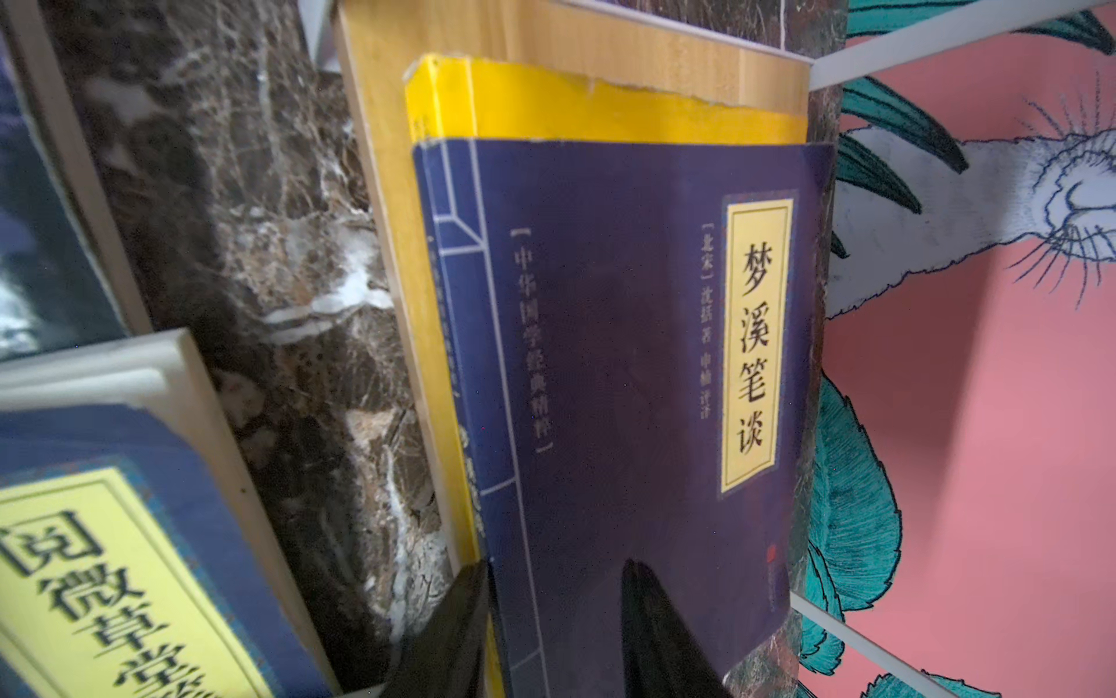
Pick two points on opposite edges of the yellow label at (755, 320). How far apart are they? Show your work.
Real size ≈ 9.2 cm
Edge pixels: (751, 476), (759, 201)
Size in pixels = √((759 − 751)² + (476 − 201)²) = 275 px
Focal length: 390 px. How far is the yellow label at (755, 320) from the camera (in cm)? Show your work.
Distance = focal length × real size / size in pixels = 390 × 9.2 / 275 = 13.0 cm
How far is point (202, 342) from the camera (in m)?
0.101
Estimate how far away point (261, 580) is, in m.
0.089
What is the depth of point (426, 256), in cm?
9.3
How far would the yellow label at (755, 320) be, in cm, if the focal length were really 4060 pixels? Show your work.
Distance = focal length × real size / size in pixels = 4060 × 9.2 / 275 = 135.8 cm
